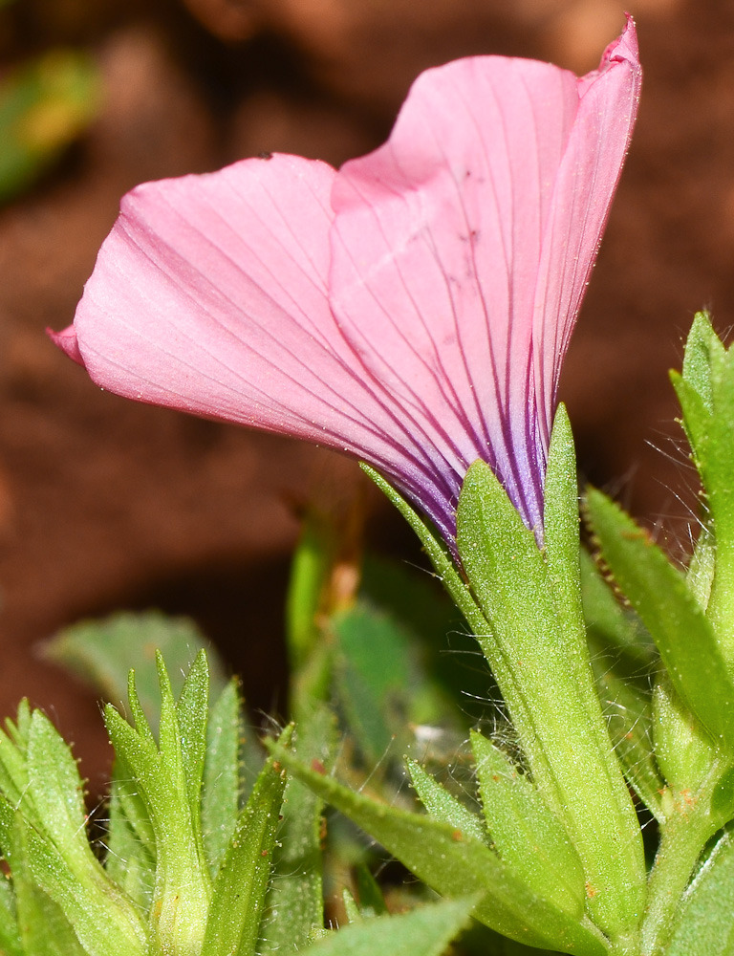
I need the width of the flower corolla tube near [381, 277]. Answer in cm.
1.7 cm
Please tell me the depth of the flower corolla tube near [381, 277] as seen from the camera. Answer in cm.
5.0 cm
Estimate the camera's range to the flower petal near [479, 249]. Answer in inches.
2.0 in
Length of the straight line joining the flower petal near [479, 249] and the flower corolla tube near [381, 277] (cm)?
0.3 cm
